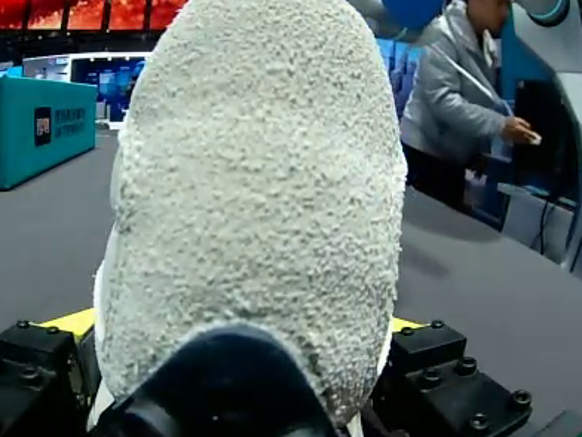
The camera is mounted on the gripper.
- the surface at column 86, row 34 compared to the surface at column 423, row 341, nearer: The surface at column 423, row 341
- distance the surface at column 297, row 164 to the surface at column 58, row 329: 8.0 centimetres
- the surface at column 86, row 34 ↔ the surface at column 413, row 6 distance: 646.4 centimetres
